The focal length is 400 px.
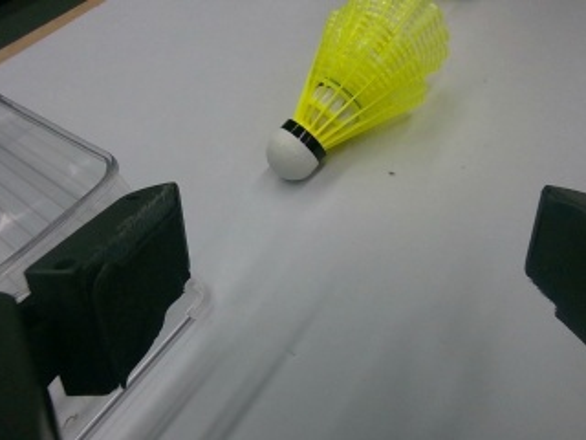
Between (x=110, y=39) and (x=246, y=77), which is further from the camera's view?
(x=110, y=39)

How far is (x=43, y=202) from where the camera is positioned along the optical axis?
0.25 m

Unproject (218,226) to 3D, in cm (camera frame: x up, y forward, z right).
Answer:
(-0.3, 20.3, -3.6)

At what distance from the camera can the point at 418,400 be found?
0.13 metres

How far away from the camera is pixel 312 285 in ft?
0.55

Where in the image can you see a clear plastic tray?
[24, 173]

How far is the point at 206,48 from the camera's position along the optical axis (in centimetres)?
32.8

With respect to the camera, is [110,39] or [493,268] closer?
[493,268]

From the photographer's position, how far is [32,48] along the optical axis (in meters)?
0.41

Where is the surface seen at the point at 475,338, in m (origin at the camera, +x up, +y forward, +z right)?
(-0.043, 0.139, 0.066)

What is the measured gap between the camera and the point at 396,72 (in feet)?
0.64

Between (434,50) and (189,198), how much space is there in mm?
153

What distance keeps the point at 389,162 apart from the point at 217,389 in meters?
0.13

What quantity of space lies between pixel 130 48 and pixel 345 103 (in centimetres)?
25.0

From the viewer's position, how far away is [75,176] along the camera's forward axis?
257 millimetres

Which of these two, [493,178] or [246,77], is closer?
[493,178]

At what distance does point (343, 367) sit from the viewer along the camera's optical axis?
144 millimetres

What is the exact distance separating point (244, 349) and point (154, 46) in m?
0.29
